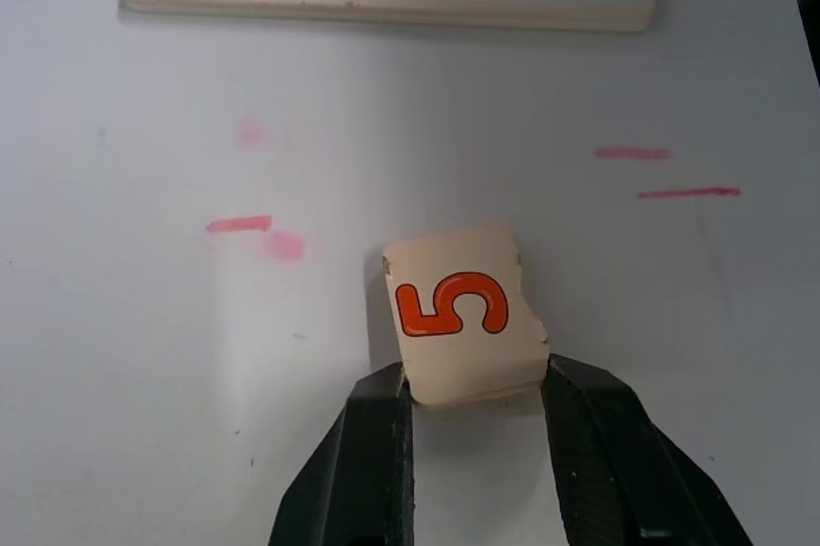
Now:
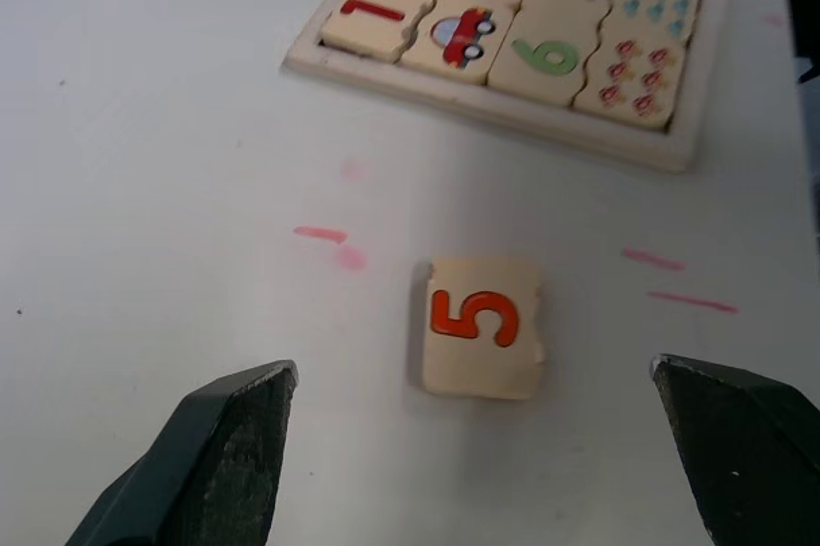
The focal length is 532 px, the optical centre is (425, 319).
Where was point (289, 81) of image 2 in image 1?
[133, 28]
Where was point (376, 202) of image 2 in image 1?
[294, 167]
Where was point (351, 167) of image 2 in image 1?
[249, 129]
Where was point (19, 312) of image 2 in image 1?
out of view
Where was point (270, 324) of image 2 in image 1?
[215, 355]
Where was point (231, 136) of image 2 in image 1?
[87, 126]
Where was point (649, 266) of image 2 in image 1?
[632, 163]
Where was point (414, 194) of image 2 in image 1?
[336, 144]
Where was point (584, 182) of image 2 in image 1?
[534, 74]
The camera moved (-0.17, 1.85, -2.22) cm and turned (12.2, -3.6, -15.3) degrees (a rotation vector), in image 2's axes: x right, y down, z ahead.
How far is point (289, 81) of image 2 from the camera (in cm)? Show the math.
In image 1: (133, 28)
Lens distortion: small
With the camera's turn undone = (133, 28) rotated by (-12.2, 3.6, 15.3) degrees = (262, 113)
Disparity in y = 113 - 81 = 32 px
Pixels from centre = 113 - 319 = -206 px
Depth = (focal length * move down - pixels from centre * move ahead) / disparity = (532 * 1.85 - (-206) * (-2.22)) / 32 = (984.2 - 457.32) / 32 = 526.88 / 32 = 16.5 cm
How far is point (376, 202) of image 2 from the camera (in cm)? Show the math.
In image 1: (294, 167)
Lens distortion: small
With the camera's turn undone = (294, 167) rotated by (-12.2, 3.6, 15.3) degrees = (361, 261)
Disparity in y = 261 - 202 = 59 px
Pixels from centre = 261 - 319 = -58 px
Depth = (focal length * move down - pixels from centre * move ahead) / disparity = (532 * 1.85 - (-58) * (-2.22)) / 59 = (984.2 - 128.76) / 59 = 855.44 / 59 = 14.5 cm
